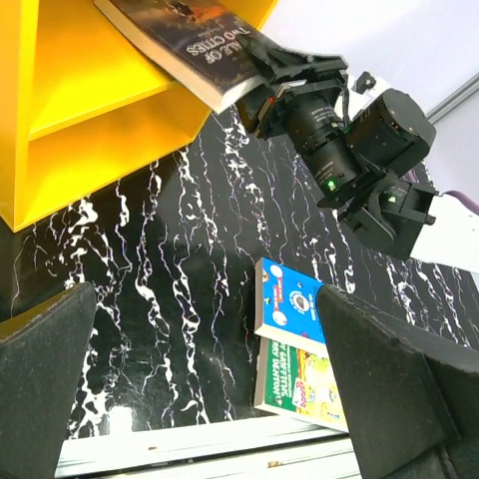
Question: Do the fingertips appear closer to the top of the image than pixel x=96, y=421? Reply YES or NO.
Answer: YES

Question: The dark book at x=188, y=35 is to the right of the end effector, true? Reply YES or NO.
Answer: NO

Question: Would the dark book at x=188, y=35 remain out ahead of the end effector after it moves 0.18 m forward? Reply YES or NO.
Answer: YES

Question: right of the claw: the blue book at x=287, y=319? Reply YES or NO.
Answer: YES

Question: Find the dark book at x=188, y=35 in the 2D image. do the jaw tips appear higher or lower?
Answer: lower

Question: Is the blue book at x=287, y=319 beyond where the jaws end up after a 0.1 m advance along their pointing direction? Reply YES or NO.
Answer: YES

